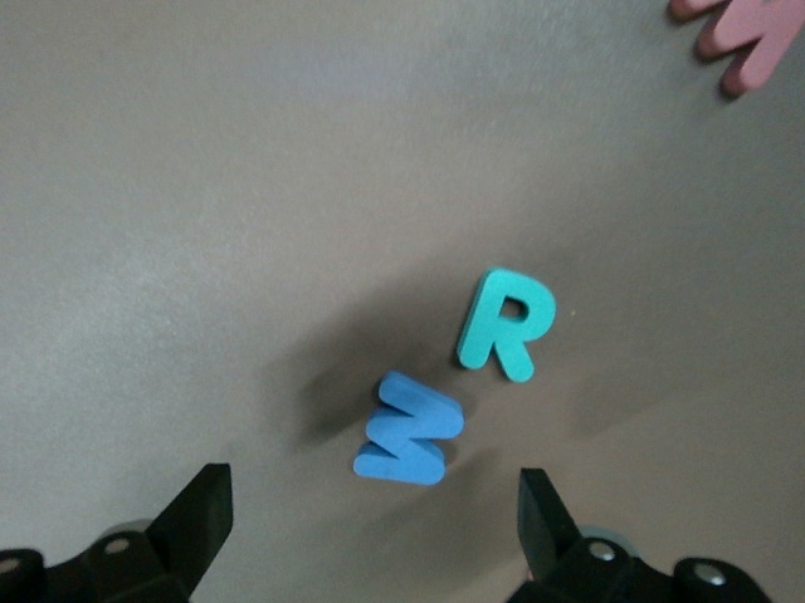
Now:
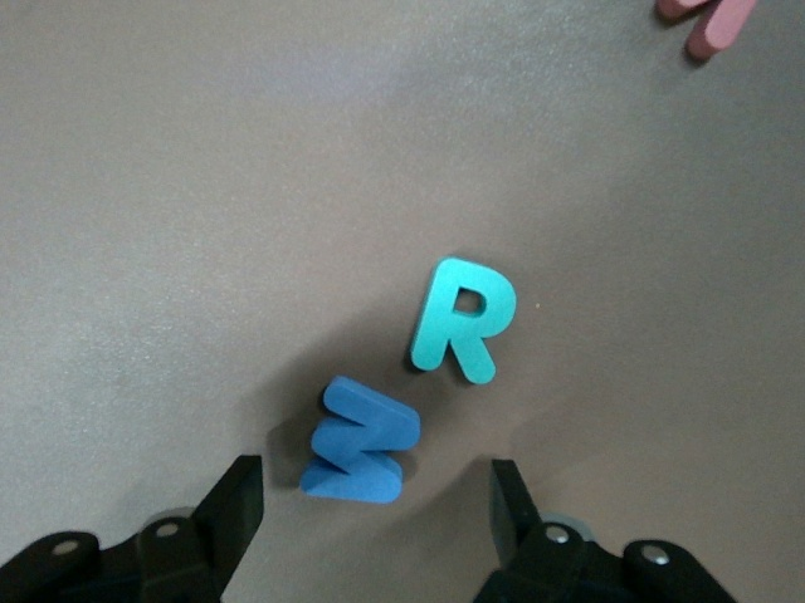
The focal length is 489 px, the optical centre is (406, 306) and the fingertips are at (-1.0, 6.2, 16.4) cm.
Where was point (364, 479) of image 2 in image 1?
[411, 463]
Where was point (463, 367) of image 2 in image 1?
[505, 367]
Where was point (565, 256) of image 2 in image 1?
[600, 269]
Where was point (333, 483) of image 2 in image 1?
[384, 465]
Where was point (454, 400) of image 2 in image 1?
[495, 394]
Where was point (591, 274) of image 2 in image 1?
[623, 285]
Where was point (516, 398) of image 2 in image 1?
[550, 395]
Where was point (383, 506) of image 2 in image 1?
[426, 487]
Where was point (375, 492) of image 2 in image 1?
[420, 475]
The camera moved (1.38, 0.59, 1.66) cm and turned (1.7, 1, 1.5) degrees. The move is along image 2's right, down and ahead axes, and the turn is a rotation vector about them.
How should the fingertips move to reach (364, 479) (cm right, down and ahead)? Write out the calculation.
In image 1: (411, 463)
Lens distortion: small
Without the rotation = (411, 463) rotated by (-1.7, -1, -1.5) degrees = (407, 479)
Parallax in x = 407 - 364 = 43 px
Pixels from centre = 407 - 406 = 1 px
Depth = (focal length * move right - pixels from centre * move ahead) / parallax = (489 * 1.38 - 1 * 1.66) / 43 = (674.82 - 1.66) / 43 = 673.16 / 43 = 15.7 cm
Right of the camera = (x - centre x) * depth / focal length = (364 - 406) * 15.7 / 489 = -1.3 cm
Down from the camera = (y - centre y) * depth / focal length = (479 - 306) * 15.7 / 489 = 5.6 cm
Offset = (right, down, depth) - fingertips = (-1.3, 5.6, 15.7) - (-1.0, 6.2, 16.4) = (-0.3, -0.6, -0.7) cm
Between the fingers? yes
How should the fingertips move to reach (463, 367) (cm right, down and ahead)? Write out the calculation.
In image 1: (505, 367)
Lens distortion: small
Without the rotation = (505, 367) rotated by (-1.7, -1, -1.5) degrees = (498, 379)
Parallax in x = 498 - 463 = 35 px
Pixels from centre = 498 - 406 = 92 px
Depth = (focal length * move right - pixels from centre * move ahead) / parallax = (489 * 1.38 - 92 * 1.66) / 35 = (674.82 - 152.72) / 35 = 522.1 / 35 = 14.9 cm
Right of the camera = (x - centre x) * depth / focal length = (463 - 406) * 14.9 / 489 = 1.7 cm
Down from the camera = (y - centre y) * depth / focal length = (367 - 306) * 14.9 / 489 = 1.9 cm
Offset = (right, down, depth) - fingertips = (1.7, 1.9, 14.9) - (-1.0, 6.2, 16.4) = (2.7, -4.3, -1.5) cm
Between the fingers? no
